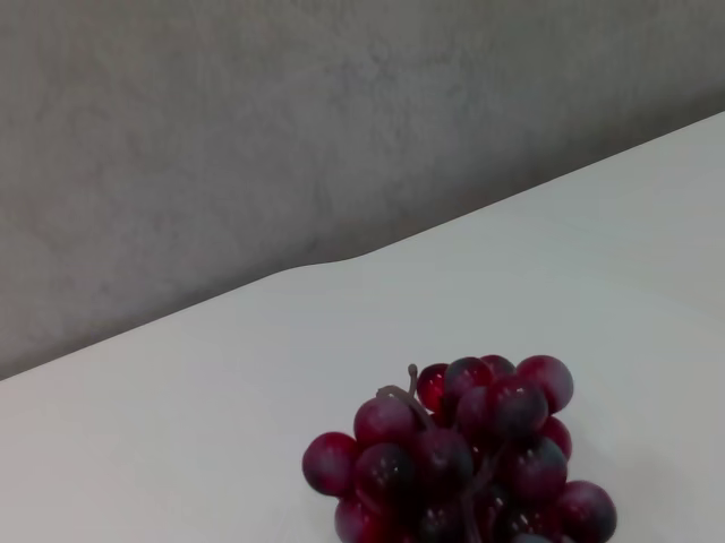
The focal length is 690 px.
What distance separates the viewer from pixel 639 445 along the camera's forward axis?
0.273 m

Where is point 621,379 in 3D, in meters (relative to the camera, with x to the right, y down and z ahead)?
(0.116, 0.046, 0.302)

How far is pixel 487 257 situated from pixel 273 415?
0.516 feet

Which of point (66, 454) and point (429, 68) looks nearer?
point (66, 454)

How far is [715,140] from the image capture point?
46.4cm

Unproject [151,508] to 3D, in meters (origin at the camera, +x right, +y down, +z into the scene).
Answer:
(-0.085, 0.098, 0.291)

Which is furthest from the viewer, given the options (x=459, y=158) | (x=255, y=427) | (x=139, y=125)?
(x=459, y=158)

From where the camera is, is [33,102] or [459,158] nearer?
[33,102]

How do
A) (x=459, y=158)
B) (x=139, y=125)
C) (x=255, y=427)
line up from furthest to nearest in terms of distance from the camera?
(x=459, y=158), (x=139, y=125), (x=255, y=427)

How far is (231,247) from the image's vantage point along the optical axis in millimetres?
422

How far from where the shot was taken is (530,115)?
465 mm

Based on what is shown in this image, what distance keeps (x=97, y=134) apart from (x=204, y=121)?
0.056 metres

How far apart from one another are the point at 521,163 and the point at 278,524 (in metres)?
0.307

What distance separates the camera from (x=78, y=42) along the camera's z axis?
1.144ft

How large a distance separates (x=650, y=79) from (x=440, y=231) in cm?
19.7

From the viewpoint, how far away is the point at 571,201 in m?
0.434

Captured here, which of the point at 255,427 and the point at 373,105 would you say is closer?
the point at 255,427

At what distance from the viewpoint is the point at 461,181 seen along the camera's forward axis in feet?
1.529

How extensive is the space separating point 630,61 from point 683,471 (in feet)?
1.034

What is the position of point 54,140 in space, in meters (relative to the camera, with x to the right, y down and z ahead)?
(-0.156, -0.070, 0.362)

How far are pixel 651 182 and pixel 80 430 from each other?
1.175 ft

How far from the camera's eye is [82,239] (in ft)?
1.270

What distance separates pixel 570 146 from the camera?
1.602 feet
